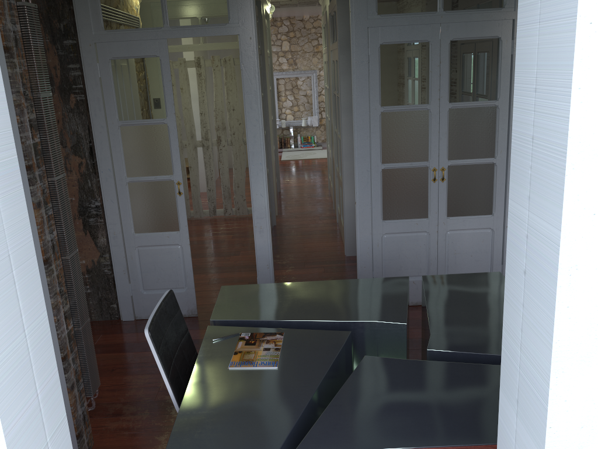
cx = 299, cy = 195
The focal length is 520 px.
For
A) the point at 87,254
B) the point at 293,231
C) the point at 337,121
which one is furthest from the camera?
the point at 293,231

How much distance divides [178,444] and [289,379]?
53cm

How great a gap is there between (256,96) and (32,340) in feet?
9.70

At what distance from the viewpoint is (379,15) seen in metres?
3.66

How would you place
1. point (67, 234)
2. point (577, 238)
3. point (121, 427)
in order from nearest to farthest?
point (577, 238), point (67, 234), point (121, 427)

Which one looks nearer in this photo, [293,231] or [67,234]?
[67,234]

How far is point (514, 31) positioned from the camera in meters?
3.68

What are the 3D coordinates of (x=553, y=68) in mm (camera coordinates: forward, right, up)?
(809, 399, 199)

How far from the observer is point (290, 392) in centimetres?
211

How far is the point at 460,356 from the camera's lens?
2.34m

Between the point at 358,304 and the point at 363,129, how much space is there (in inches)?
58.8

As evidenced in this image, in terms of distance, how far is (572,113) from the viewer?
38.3 inches

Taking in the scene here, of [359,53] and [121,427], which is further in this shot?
[359,53]

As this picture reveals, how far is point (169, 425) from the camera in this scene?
2949mm

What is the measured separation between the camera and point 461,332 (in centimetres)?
250

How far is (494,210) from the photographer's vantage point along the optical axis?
4.02 m

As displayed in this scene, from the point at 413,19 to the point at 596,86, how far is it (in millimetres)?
2898

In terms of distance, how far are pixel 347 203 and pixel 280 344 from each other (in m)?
2.89

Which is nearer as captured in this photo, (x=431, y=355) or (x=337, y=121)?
(x=431, y=355)

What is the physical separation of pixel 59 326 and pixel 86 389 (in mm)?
464

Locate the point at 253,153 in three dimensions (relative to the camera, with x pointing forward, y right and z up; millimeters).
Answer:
(3888, -340, 316)

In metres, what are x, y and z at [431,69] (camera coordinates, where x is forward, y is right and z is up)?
(3.75, 0.96, 0.91)

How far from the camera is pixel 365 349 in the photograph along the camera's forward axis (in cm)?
270
